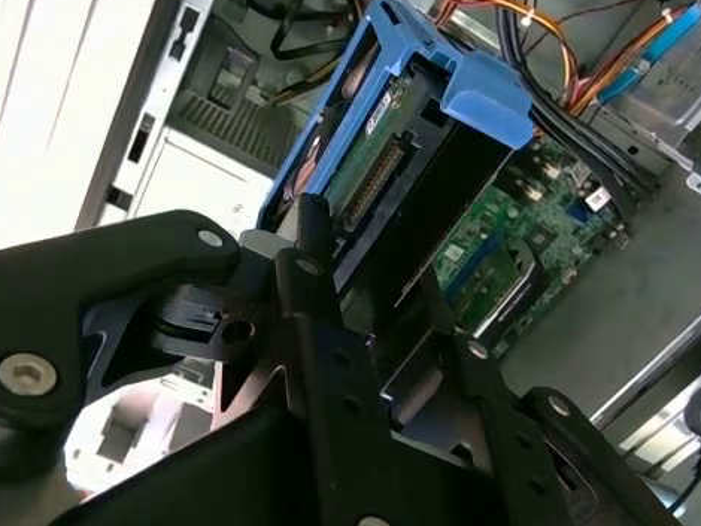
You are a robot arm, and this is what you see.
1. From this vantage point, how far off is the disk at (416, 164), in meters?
0.134
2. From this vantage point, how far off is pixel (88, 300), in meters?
0.081
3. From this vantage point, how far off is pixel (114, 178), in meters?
0.296
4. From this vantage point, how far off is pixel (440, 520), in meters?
0.079
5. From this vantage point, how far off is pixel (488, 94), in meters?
0.123
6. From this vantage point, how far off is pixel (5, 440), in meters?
0.061
